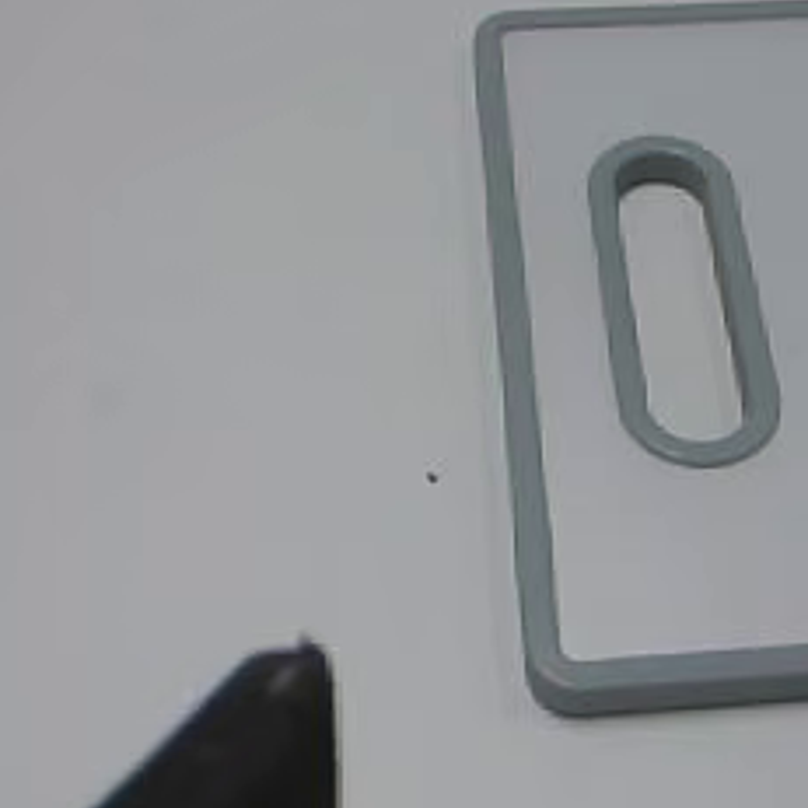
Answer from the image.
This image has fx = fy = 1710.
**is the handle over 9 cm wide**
No

